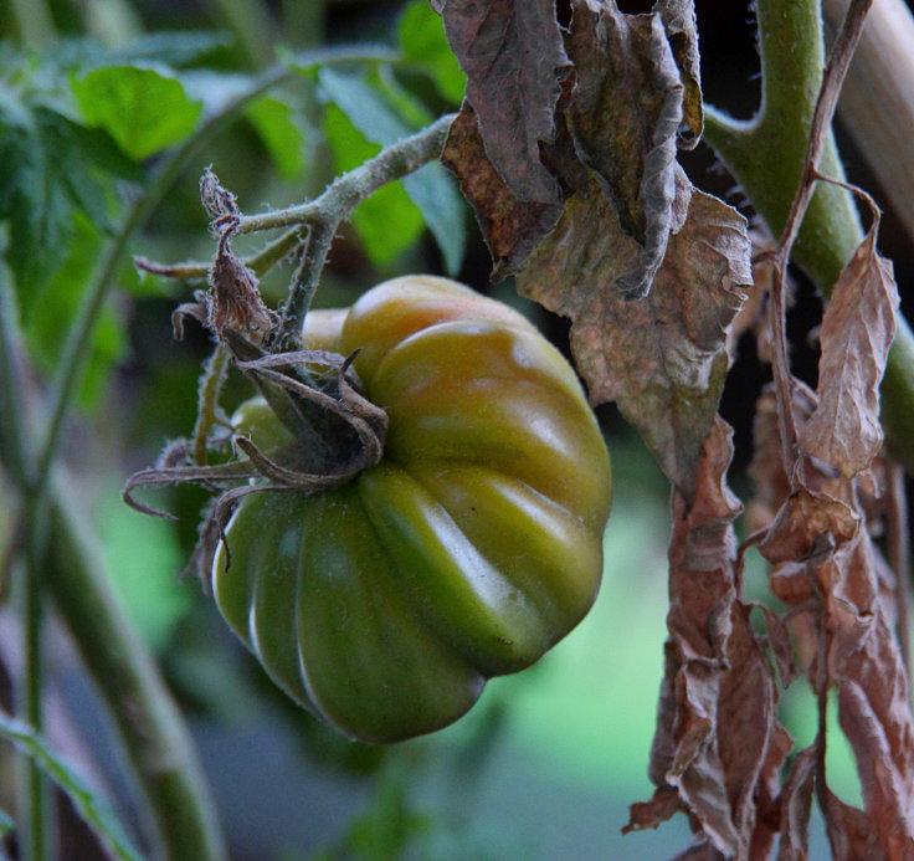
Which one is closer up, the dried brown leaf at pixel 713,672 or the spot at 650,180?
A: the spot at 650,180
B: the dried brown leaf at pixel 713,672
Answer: A
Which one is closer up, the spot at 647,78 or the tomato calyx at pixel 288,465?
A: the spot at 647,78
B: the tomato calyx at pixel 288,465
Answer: A
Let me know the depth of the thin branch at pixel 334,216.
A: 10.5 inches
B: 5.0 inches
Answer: A
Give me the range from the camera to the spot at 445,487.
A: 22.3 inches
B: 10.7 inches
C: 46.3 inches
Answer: B
